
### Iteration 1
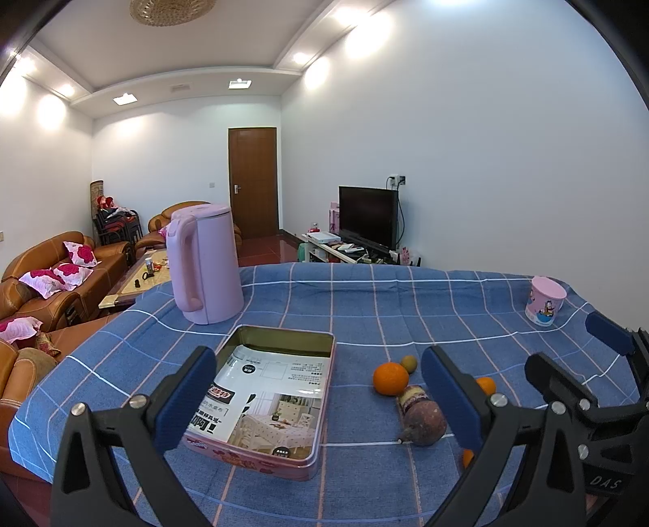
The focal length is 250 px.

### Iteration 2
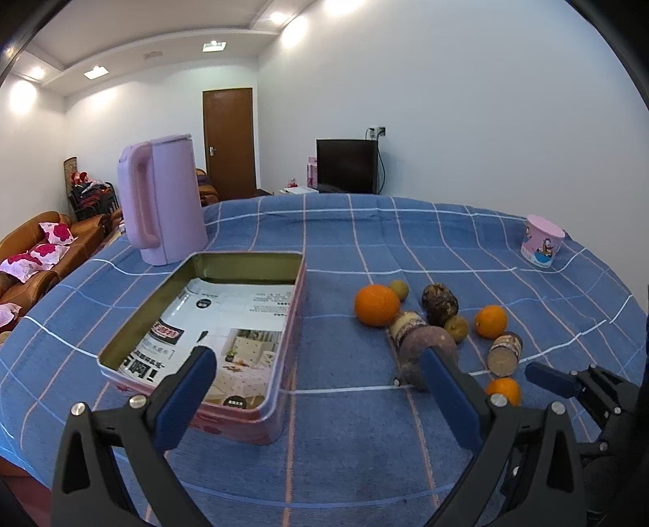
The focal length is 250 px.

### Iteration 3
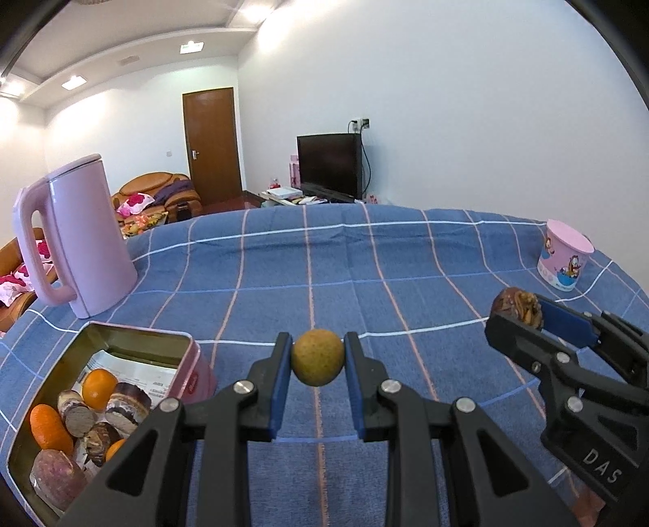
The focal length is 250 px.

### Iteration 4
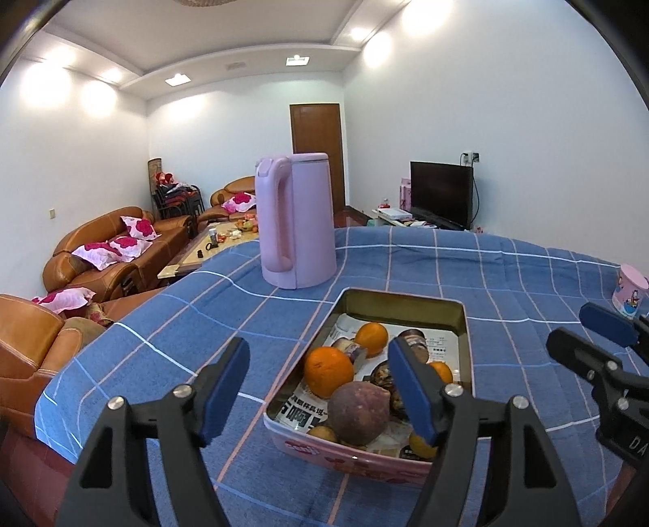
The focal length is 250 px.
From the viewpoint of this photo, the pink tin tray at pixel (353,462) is 5.0 in away.
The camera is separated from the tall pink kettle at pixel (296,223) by 14.4 in.
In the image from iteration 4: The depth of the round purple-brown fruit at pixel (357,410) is 5.9 in.
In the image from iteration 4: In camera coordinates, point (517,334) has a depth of 9.7 in.
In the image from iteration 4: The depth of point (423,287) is 14.9 in.
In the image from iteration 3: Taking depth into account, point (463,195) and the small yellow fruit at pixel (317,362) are 49.2 in apart.
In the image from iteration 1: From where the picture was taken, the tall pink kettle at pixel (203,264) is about 16.0 in away.
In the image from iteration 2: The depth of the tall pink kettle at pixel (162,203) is 12.8 in.
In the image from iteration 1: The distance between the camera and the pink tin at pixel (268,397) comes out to 11.2 in.
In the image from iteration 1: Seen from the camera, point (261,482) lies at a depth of 6.9 in.
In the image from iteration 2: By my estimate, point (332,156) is 74.2 in from the camera.
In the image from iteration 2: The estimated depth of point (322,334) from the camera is 9.3 in.
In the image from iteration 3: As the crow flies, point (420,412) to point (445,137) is 52.4 in.
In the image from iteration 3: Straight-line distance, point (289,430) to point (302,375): 2.8 in.
